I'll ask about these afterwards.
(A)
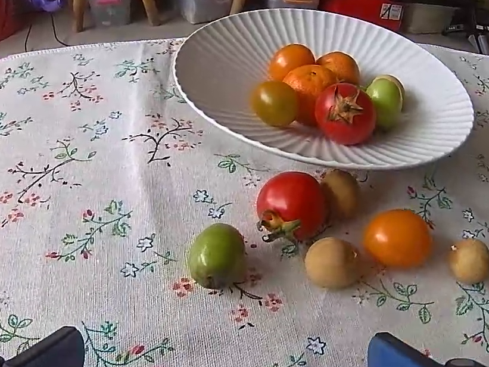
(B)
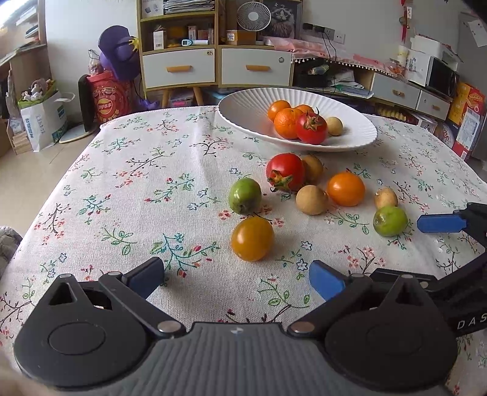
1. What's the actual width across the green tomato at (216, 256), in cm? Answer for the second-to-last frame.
About 2.8 cm.
